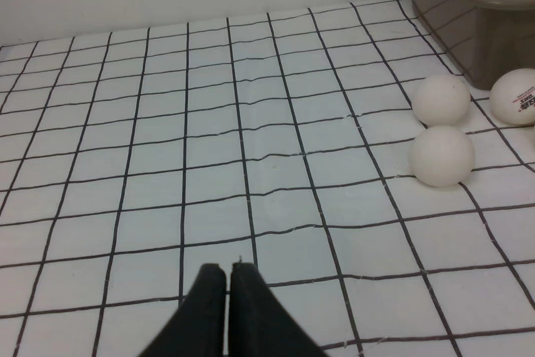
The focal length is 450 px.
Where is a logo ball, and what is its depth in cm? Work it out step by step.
Position in the image: (518, 96)
Edge pixels: (513, 70), (513, 125)
Size in pixels = 125 - 70 = 55 px
Physical size ≈ 3.7 cm
Distance from the camera = focal length * physical size / size in pixels = 450 * 3.7 / 55 = 30.3 cm
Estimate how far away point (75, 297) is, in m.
0.27
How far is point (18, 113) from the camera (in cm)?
42.1
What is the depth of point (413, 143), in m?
0.29
